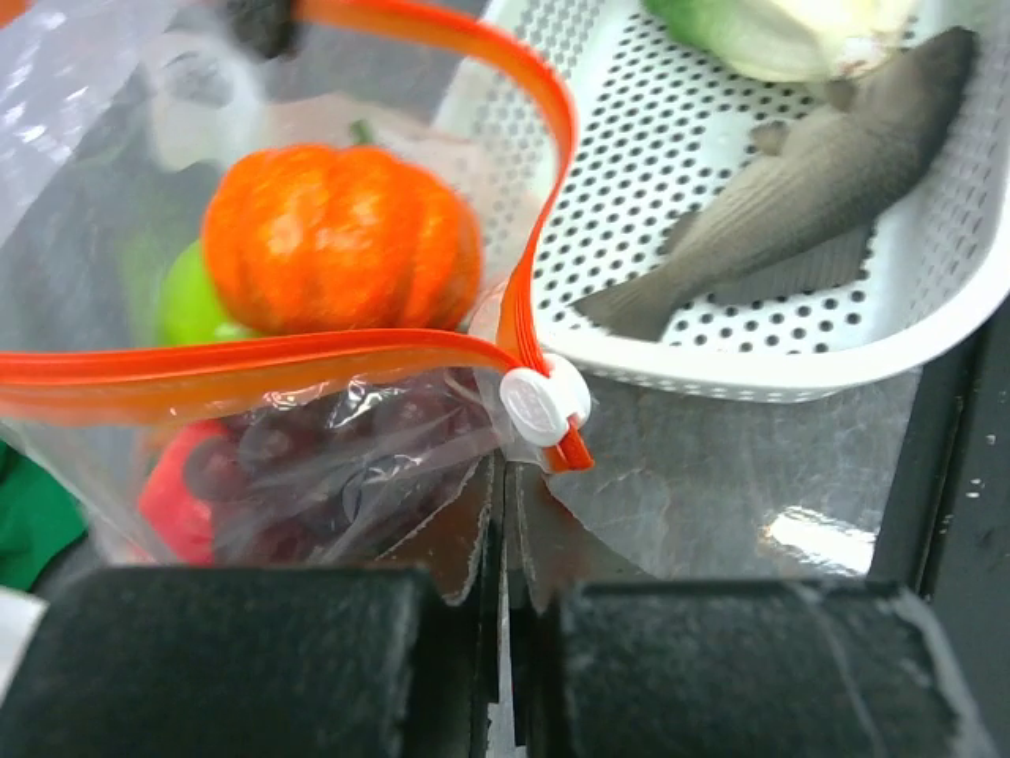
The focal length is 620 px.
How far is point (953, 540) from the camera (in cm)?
23.9
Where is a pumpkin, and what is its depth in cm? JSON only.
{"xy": [324, 237], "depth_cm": 16.7}
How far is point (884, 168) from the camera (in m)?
0.272
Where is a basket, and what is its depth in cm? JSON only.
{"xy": [668, 117], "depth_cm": 36.8}
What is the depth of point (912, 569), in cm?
24.1
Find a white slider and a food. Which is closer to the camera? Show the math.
White slider: pixel (542, 403), depth ≈ 12.3 cm
Food: pixel (829, 172), depth ≈ 27.7 cm
Depths: 12.3 < 27.7
Answer: white slider
